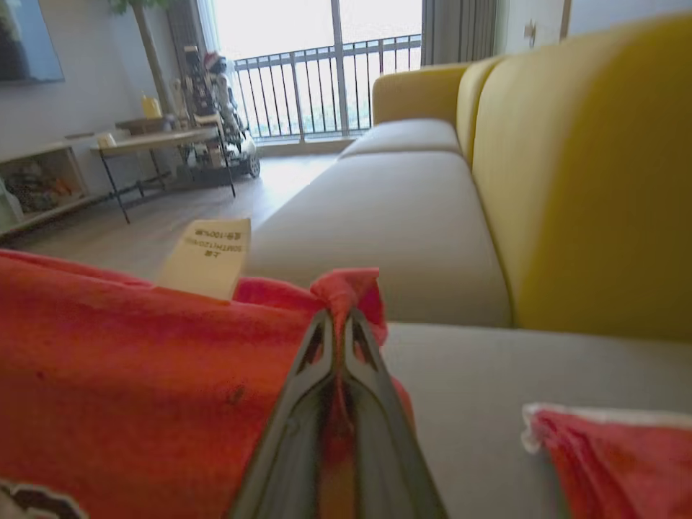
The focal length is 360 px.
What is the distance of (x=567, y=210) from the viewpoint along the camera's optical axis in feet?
1.467

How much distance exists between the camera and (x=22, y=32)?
2080mm

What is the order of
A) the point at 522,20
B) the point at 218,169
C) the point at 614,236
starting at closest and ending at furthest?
the point at 614,236
the point at 522,20
the point at 218,169

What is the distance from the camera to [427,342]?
385 mm

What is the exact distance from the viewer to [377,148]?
62.27 inches

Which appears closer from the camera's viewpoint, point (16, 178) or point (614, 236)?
point (614, 236)

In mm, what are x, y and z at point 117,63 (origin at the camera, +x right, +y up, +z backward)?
(-1901, 1637, -2838)

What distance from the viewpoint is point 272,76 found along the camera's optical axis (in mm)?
3604

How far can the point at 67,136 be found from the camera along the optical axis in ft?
8.120

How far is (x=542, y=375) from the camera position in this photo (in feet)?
1.074

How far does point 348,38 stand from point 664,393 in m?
3.698

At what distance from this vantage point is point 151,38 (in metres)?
2.952

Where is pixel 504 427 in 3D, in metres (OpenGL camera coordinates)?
(0.123, -0.130, -0.279)

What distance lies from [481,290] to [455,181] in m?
0.541

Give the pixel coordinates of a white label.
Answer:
[207, 256]

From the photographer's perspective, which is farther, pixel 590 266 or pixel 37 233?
pixel 37 233

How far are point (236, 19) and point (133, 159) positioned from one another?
6.028 ft

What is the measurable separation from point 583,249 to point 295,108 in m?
3.703
